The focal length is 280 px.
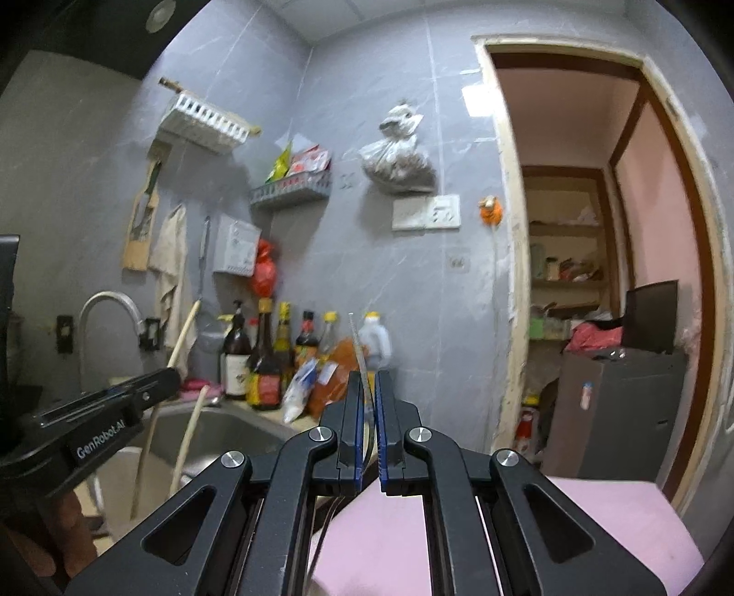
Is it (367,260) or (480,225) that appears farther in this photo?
(367,260)

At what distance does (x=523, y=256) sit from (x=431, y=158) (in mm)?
348

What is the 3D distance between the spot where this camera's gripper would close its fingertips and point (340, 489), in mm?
65

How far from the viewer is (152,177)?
50.6cm

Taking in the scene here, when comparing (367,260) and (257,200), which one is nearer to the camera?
(367,260)

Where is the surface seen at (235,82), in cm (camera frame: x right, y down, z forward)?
(-44.4, -77.2, 66.5)

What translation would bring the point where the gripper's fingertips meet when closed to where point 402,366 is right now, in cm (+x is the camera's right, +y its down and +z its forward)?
(9.3, 11.0, 54.3)

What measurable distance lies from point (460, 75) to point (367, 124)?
1.159ft

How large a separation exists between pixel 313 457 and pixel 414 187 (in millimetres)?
676

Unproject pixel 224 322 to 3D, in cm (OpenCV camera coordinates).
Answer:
(-40.4, 4.6, 74.8)

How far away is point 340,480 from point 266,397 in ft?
1.992

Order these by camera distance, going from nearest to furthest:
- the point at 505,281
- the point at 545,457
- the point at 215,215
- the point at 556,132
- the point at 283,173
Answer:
1. the point at 505,281
2. the point at 215,215
3. the point at 283,173
4. the point at 545,457
5. the point at 556,132

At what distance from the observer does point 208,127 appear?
1.762 feet

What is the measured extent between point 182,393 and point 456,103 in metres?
1.088

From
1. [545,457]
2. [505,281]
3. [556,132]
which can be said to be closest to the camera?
[505,281]

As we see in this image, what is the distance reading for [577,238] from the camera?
4.976ft

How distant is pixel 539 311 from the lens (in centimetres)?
154.6

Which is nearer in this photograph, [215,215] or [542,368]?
[215,215]

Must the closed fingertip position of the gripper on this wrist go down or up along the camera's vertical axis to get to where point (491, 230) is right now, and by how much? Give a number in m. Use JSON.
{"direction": "up", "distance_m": 0.213}

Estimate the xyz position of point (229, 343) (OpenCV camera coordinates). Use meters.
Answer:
(-0.349, 0.096, 0.669)

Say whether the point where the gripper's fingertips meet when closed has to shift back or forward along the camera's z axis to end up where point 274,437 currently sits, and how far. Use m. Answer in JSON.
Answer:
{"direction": "forward", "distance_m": 0.371}

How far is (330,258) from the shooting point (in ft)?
2.591

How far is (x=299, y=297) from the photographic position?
834mm

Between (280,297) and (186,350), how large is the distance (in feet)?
1.180

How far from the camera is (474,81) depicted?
1.991 feet

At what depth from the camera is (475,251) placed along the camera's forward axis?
0.608m

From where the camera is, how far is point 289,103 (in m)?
0.910
